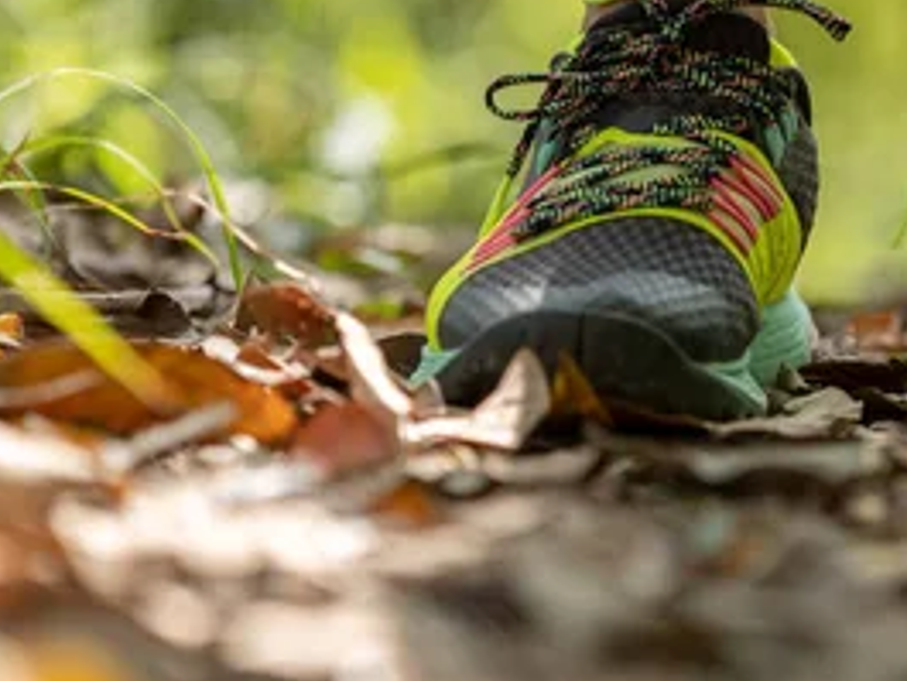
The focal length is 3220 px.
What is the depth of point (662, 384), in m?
0.995
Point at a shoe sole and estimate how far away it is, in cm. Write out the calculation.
Position in the image: (638, 361)
Opposite edges: (436, 361), (802, 364)
Apparent size = √((802 − 436)² + (364 − 361)²) = 366 px
Actual size ≈ 11.4 cm
Depth = focal length × actual size ÷ apparent size = 3220 × 11.4 ÷ 366 = 100.3 cm
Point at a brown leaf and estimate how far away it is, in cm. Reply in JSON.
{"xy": [114, 405], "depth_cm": 94.5}
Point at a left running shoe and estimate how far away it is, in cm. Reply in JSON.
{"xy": [648, 213], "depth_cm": 106.0}
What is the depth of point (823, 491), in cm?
93.5
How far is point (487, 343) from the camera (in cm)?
100.7
